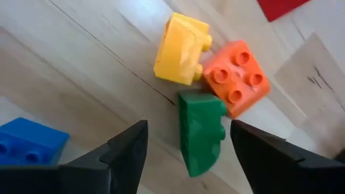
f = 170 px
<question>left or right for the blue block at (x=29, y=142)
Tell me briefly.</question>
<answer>Left!</answer>
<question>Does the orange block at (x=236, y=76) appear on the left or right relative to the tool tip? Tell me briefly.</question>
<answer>right</answer>
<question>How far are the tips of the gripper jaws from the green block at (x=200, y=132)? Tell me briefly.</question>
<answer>My estimate: 0.011 m.</answer>
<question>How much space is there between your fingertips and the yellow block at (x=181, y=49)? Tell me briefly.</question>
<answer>I'd put it at 0.049 m.</answer>
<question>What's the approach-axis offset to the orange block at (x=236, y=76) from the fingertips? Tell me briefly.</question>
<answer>About 0.008 m, forward only.</answer>
